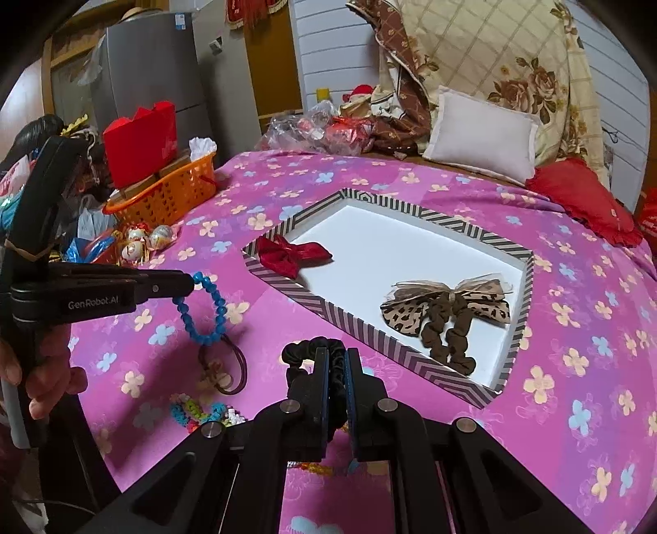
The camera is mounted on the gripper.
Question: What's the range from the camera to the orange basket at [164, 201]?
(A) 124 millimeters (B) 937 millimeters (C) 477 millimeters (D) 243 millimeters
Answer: (C) 477 millimeters

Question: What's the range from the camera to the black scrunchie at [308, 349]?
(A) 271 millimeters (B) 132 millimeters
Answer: (B) 132 millimeters

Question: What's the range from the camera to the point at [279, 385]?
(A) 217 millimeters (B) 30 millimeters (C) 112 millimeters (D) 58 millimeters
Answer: (A) 217 millimeters

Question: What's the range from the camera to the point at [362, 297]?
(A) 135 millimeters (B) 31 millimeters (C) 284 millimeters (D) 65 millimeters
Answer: (C) 284 millimeters

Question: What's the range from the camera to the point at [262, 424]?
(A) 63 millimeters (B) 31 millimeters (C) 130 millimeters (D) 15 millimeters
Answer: (A) 63 millimeters

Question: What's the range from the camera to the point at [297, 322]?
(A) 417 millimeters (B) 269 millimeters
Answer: (B) 269 millimeters

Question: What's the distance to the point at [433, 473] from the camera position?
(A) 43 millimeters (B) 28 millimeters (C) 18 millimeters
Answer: (A) 43 millimeters

